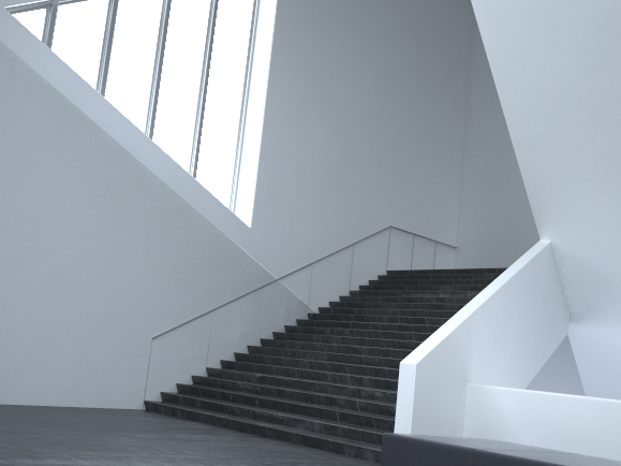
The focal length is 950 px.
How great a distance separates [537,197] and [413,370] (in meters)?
5.69

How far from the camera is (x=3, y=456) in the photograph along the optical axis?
872cm

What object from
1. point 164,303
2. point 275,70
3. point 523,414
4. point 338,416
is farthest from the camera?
point 275,70

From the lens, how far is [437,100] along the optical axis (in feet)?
83.6

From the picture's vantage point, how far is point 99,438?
443 inches

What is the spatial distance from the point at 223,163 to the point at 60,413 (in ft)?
23.4

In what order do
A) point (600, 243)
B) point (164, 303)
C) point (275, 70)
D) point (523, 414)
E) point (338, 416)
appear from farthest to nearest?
1. point (275, 70)
2. point (164, 303)
3. point (600, 243)
4. point (338, 416)
5. point (523, 414)

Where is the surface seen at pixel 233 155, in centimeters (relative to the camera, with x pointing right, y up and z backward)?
(-162, 164, -1993)

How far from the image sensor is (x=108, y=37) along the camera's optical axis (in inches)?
673

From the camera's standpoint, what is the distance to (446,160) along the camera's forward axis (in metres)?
25.9

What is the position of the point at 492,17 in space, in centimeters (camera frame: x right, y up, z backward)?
(267, 314, -1381)

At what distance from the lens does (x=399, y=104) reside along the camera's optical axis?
2399cm

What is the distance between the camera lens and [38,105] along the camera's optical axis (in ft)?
50.2

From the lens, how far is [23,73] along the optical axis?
15054mm

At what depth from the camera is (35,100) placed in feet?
50.0

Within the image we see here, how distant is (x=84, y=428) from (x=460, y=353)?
5.11 metres

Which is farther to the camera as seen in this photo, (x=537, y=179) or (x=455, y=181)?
(x=455, y=181)

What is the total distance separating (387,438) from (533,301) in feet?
26.0

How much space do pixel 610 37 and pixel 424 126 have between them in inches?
498

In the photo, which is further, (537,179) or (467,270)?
(467,270)

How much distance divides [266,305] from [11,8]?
791 centimetres

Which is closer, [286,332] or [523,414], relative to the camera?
[523,414]

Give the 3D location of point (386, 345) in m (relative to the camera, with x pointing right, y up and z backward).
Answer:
(1.36, -2.00, -17.14)
